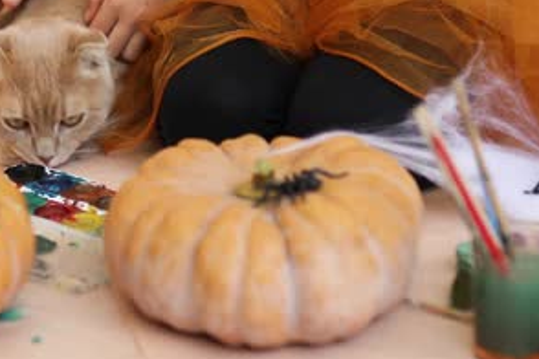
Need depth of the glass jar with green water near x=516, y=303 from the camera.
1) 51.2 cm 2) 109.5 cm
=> 2
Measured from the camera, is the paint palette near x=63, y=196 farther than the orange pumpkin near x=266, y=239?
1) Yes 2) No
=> 1
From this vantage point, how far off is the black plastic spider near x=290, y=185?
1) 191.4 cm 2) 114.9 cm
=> 2
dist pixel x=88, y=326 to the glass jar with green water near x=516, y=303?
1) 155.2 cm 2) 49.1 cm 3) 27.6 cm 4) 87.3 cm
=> 3
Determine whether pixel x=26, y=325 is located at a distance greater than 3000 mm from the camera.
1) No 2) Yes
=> 1
